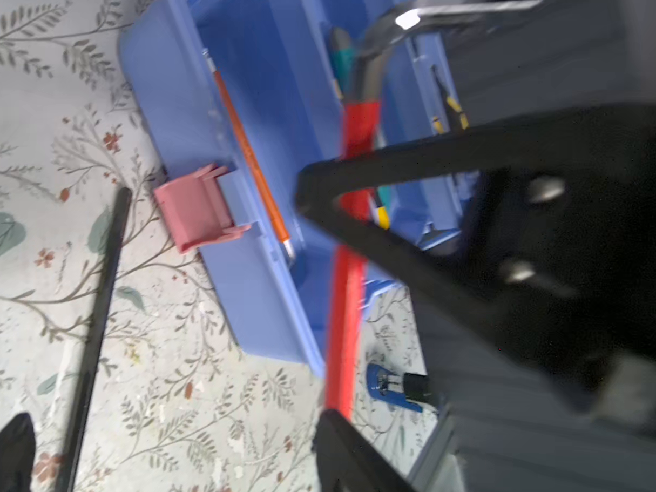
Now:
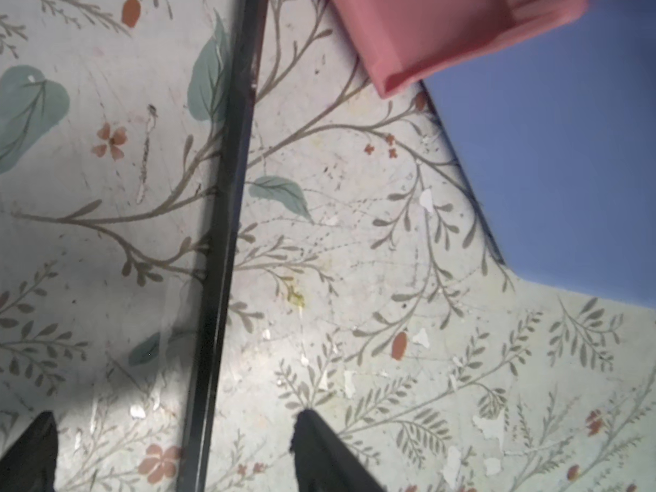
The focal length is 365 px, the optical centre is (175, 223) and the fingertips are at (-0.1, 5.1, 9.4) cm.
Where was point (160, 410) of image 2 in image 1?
[51, 427]
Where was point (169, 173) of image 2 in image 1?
[74, 279]
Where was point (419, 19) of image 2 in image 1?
[193, 223]
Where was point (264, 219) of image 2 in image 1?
[121, 310]
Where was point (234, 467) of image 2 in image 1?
[92, 470]
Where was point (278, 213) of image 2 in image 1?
[128, 307]
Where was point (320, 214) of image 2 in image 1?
[150, 309]
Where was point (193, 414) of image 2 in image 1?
[73, 430]
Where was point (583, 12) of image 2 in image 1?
[241, 235]
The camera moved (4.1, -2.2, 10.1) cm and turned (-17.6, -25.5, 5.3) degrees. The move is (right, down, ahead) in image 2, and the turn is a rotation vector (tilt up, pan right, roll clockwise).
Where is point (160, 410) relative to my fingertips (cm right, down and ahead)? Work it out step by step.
Match in image 1: (51, 427)
Lens distortion: small
With the camera's turn undone = (51, 427) rotated by (17.6, 25.5, -5.3) degrees = (235, 294)
Disparity in y = 294 − 410 = -116 px
Pixels from centre = 294 − 223 = 71 px
Depth = (focal length × move down − pixels from centre × move ahead) / disparity = (365 × (-2.2) − 71 × 10.1) / (-116) = (-803 − 717.1) / (-116) = -1520.1 / (-116) = 13.1 cm
Right of the camera ≈ -0.5 cm
Down from the camera ≈ 6.3 cm
From the fingertips = (right, down, depth) − fingertips = (-0.5, 6.3, 13.1) − (-0.1, 5.1, 9.4) = (-0.4, 1.2, 3.7) cm
Between the fingers? no
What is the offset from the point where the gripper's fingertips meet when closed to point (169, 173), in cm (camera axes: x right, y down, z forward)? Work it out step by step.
Match in image 1: (74, 279)
Lens distortion: small
With the camera's turn undone = (74, 279) rotated by (17.6, 25.5, -5.3) degrees = (241, 166)
Disparity in x = 241 − 169 = 72 px
Pixels from centre = 241 − 175 = 66 px
Depth = (focal length × move right − pixels from centre × move ahead) / disparity = (365 × 4.1 − 66 × 10.1) / 72 = (1496.5 − 666.6) / 72 = 829.9 / 72 = 11.5 cm
Right of the camera = (x − centre x) × depth / focal length = (169 − 175) × 11.5 / 365 = -0.2 cm
Down from the camera = (y − centre y) × depth / focal length = (173 − 223) × 11.5 / 365 = -1.6 cm
From the fingertips = (right, down, depth) − fingertips = (-0.2, -1.6, 11.5) − (-0.1, 5.1, 9.4) = (-0.1, -6.7, 2.1) cm
Between the fingers? no
